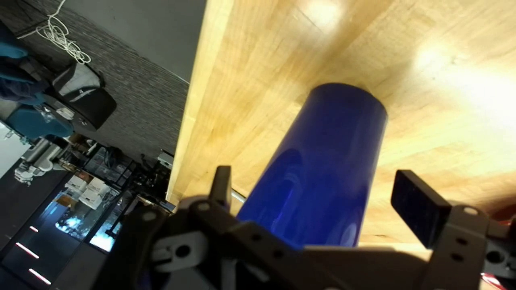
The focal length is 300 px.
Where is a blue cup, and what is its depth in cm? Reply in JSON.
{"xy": [307, 200], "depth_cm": 16.3}
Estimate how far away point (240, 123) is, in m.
0.35
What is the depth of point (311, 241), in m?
0.15
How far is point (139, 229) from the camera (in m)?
0.10
